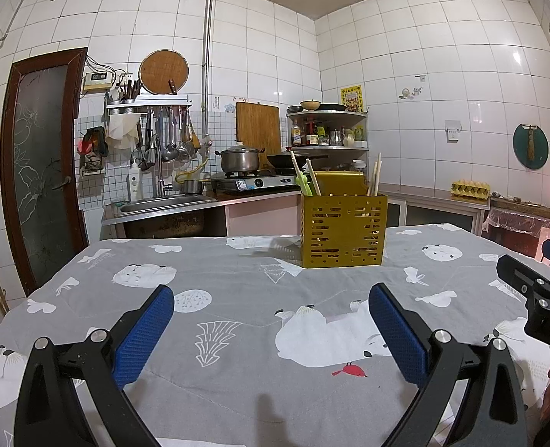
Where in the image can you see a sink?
(162,204)

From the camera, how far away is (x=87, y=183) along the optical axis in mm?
1154

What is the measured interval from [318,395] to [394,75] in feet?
7.56

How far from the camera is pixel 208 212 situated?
4.126 ft

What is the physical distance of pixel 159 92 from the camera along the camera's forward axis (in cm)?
131.0

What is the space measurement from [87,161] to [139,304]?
3.976 ft

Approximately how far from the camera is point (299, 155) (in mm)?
1627

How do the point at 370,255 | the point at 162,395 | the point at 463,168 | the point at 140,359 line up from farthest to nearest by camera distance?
the point at 463,168
the point at 370,255
the point at 162,395
the point at 140,359

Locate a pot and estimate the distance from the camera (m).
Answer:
[240, 160], 1.414 m

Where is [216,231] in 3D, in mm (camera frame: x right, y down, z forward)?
(-318, 46, 1279)

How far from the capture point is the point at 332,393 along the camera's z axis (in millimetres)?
161

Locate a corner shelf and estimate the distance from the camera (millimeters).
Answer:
[328,129], 2117 millimeters

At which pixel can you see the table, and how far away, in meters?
(231, 283), 0.360 meters

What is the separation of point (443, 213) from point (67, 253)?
7.883 ft

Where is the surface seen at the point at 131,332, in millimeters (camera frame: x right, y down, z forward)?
(-50, 38, 66)

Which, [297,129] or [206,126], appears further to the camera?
[297,129]

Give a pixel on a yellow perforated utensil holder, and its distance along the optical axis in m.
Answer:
[344,231], 0.403 m

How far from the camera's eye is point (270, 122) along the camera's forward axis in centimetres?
192.5

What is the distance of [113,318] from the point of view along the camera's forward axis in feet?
0.80

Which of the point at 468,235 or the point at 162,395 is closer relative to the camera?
the point at 162,395

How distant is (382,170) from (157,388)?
7.267 feet

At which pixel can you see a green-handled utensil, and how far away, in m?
(303, 183), 0.385 m

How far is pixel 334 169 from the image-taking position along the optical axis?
227.3 cm
